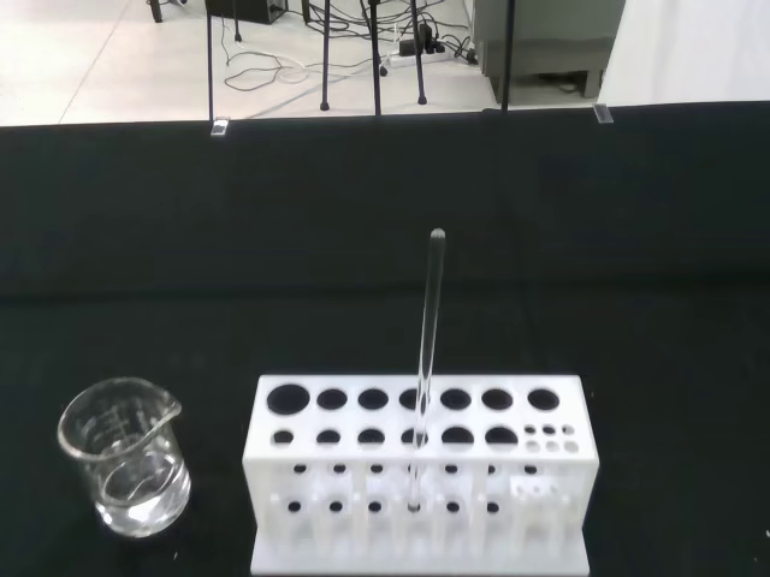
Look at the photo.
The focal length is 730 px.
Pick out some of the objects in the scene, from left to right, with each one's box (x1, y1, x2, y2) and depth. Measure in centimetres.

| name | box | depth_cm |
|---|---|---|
| glass beaker | [58, 377, 190, 537] | 54.2 |
| white test tube rack | [243, 375, 599, 576] | 49.8 |
| black power adapter | [399, 23, 445, 56] | 286.4 |
| glass stirring rod | [408, 228, 445, 512] | 38.3 |
| gray metal cabinet | [473, 0, 624, 99] | 229.2 |

